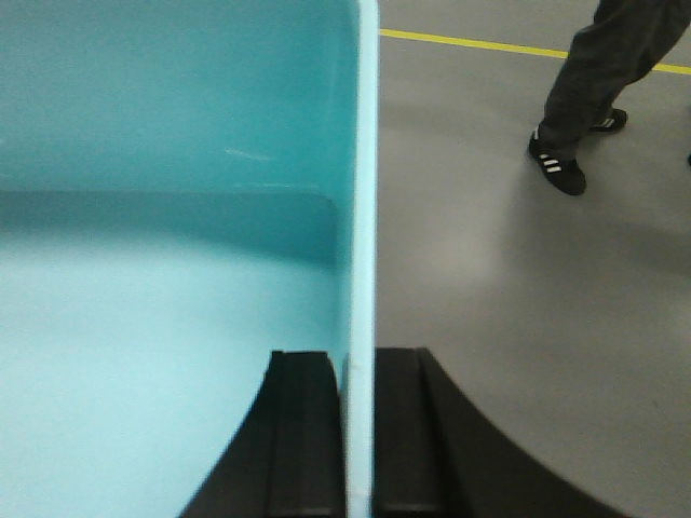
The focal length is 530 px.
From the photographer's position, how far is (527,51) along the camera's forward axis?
2.13 m

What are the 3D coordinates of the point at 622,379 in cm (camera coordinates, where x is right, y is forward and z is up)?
(66.8, 129.4, -33.3)

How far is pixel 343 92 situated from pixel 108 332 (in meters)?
0.14

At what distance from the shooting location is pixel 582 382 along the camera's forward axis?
4.216ft

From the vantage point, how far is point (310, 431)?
8.9 cm

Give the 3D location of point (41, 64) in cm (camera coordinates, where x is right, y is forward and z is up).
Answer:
(-12.1, 21.4, 7.1)

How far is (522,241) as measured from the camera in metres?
1.56

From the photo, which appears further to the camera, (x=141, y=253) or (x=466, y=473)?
(x=141, y=253)

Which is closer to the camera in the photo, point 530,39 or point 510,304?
point 510,304

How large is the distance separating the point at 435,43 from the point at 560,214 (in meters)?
0.97

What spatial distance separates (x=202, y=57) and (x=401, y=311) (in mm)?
1247

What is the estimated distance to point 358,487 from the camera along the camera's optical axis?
0.08m

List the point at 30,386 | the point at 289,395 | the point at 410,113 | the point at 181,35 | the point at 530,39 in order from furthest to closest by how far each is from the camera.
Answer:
1. the point at 530,39
2. the point at 410,113
3. the point at 30,386
4. the point at 181,35
5. the point at 289,395

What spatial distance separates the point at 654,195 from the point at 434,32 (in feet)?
3.57

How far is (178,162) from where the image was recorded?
250 millimetres

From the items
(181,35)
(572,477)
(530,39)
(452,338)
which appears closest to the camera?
(181,35)

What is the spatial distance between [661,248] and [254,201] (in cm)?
158.3

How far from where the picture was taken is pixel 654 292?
1.44 meters

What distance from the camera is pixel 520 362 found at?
1319mm

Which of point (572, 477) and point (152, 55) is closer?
point (152, 55)

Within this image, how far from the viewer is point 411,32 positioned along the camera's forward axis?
2.23 meters

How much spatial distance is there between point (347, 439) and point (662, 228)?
1.75 m

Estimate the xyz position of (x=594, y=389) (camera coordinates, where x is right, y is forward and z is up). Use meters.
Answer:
(0.592, 1.275, -0.351)
